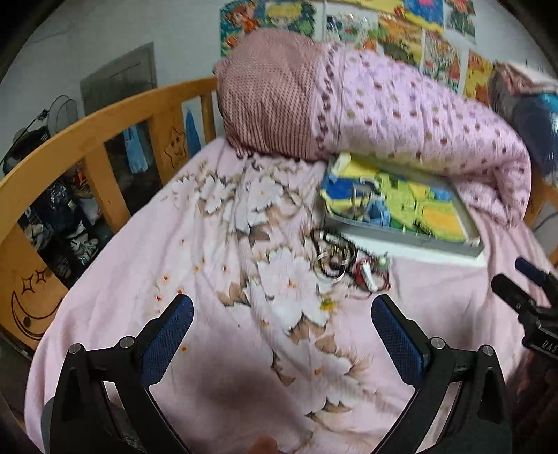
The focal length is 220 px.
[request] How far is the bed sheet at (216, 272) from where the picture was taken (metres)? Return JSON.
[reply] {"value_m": 0.272}
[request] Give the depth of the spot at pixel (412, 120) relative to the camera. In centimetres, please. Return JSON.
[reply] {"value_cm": 35.0}
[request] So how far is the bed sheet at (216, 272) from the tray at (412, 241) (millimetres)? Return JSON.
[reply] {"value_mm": 313}
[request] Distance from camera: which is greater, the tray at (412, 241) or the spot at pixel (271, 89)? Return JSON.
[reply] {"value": "spot at pixel (271, 89)"}
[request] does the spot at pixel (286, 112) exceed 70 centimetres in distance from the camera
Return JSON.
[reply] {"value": false}
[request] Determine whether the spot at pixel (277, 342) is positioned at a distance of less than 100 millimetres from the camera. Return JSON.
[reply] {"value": false}
